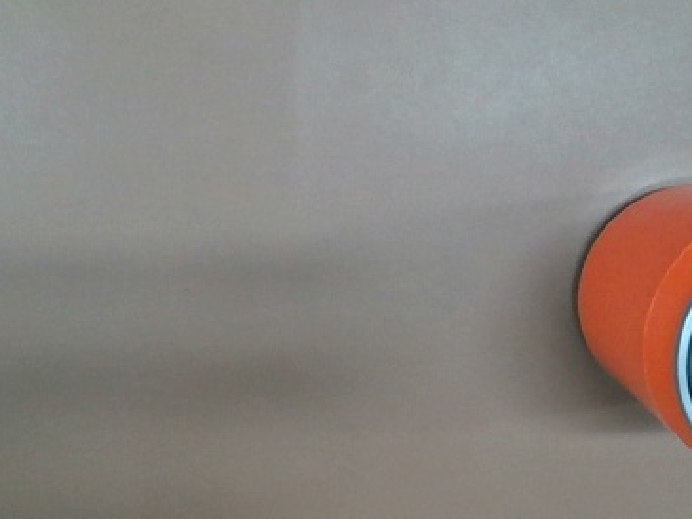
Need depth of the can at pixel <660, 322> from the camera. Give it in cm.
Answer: It's about 44.6 centimeters away.
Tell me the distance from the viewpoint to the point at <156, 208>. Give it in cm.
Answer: Approximately 63.7 centimeters.
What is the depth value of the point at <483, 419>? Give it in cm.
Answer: Estimated at 64.6 centimeters.
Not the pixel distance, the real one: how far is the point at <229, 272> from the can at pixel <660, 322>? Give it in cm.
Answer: roughly 35.4 centimeters
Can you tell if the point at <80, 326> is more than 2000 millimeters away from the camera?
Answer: No
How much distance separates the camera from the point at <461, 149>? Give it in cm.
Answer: Estimated at 61.2 centimeters.
